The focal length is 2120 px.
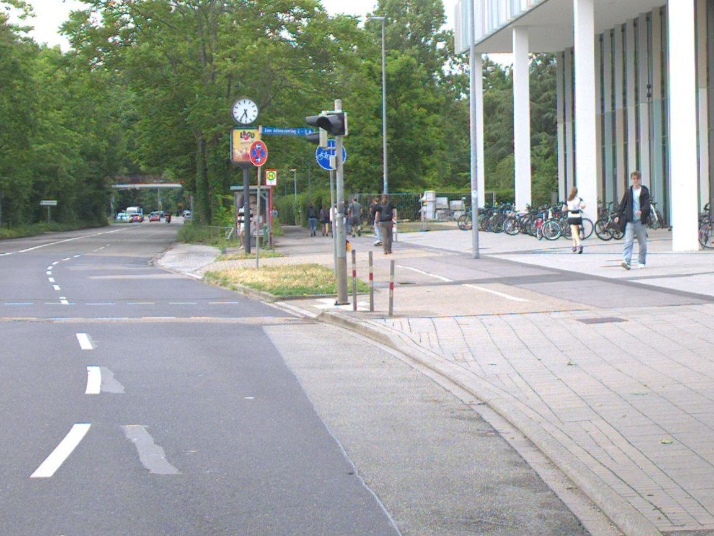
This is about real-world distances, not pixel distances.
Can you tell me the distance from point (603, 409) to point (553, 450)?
2194 millimetres

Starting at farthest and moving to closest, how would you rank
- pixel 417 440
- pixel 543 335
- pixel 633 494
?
pixel 543 335, pixel 417 440, pixel 633 494

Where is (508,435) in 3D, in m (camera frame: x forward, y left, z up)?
(14.37, -1.03, -1.13)

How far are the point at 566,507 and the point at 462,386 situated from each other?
25.1 feet

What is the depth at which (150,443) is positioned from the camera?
13.9m

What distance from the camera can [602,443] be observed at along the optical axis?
535 inches

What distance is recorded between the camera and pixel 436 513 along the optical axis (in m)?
10.7

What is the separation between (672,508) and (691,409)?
4767 mm

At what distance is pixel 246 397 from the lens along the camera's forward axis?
1748 centimetres

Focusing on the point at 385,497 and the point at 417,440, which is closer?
the point at 385,497

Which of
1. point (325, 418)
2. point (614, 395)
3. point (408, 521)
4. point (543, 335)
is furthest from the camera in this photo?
point (543, 335)

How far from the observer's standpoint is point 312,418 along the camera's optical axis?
15.7m

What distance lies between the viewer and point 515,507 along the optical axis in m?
10.9

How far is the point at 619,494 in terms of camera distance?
440 inches

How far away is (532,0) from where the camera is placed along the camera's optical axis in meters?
78.0

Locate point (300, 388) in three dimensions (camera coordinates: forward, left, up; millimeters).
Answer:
(18324, 483, -1030)

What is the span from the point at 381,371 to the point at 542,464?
7459 millimetres

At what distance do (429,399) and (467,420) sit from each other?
6.93 ft

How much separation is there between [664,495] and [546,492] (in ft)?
2.40

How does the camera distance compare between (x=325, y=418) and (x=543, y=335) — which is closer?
(x=325, y=418)

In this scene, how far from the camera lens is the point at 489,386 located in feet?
59.8

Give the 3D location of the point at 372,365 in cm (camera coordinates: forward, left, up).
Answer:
(2109, -16, -96)

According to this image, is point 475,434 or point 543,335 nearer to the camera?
point 475,434
